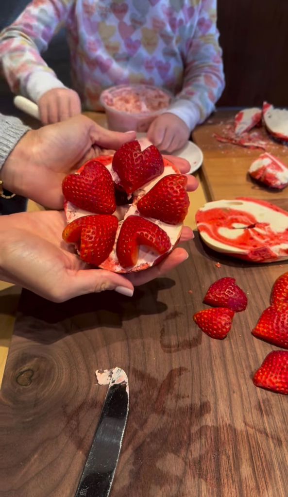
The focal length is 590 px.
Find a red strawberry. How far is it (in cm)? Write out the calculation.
Position in the image: (93, 236)
Opposite edges: (63, 239), (115, 235)
Size in pixels = √((115 − 63)² + (239 − 235)²) = 52 px
Actual size ≈ 4.7 cm
Depth = focal length × actual size ÷ size in pixels = 590 × 4.7 ÷ 52 = 53.3 cm
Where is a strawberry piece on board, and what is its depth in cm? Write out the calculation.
Position in the image: (226, 295)
Opposite edges: (208, 289), (246, 301)
Size in pixels = √((246 − 208)² + (301 − 289)²) = 40 px
Actual size ≈ 3.9 cm
Depth = focal length × actual size ÷ size in pixels = 590 × 3.9 ÷ 40 = 57.5 cm
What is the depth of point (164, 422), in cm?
49.3
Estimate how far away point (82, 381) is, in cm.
51.4
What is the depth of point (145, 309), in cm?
56.5
